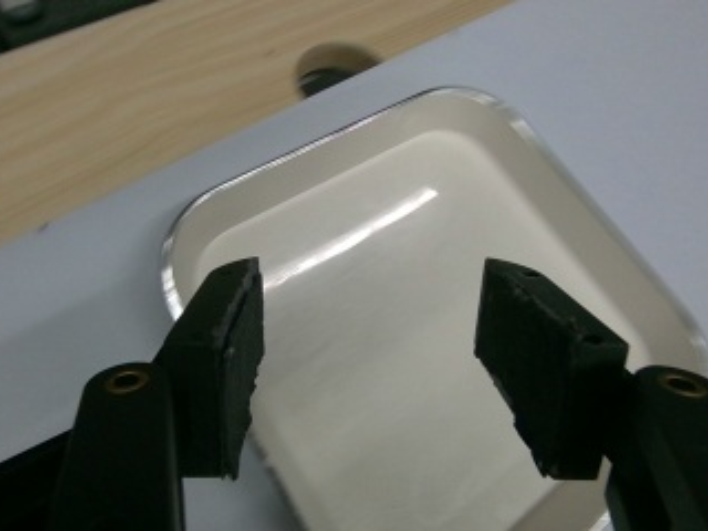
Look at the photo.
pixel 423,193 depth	20.7cm.
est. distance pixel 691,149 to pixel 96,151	28.4cm.
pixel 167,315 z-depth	16.6cm.
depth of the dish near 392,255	19.4cm.
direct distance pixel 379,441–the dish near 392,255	7.1cm.
